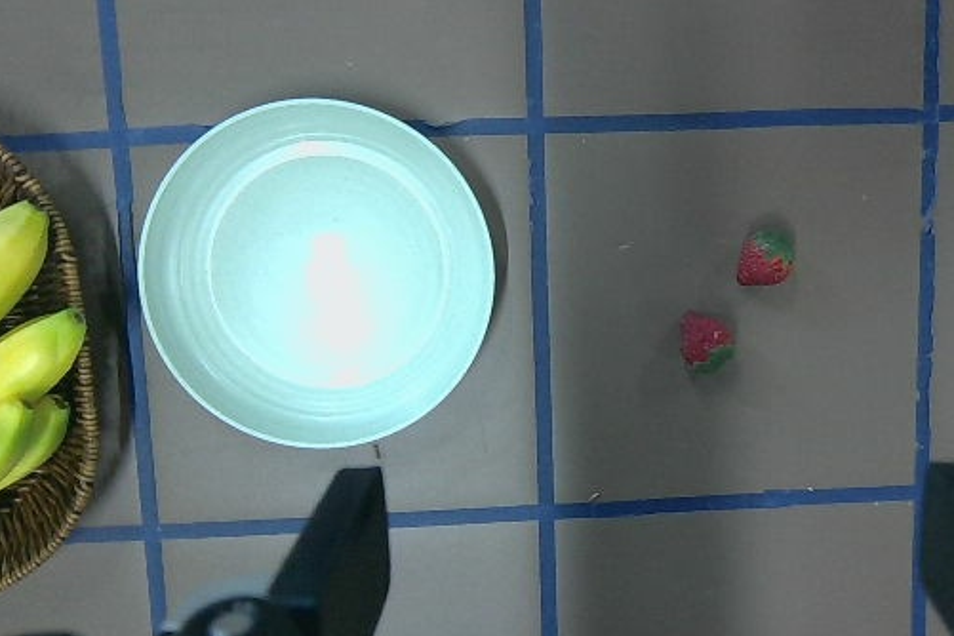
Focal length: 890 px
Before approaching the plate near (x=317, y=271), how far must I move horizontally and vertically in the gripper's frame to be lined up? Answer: Left: 17.6 centimetres; down: 3.8 centimetres.
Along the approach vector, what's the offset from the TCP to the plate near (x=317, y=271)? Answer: 35.2 centimetres.
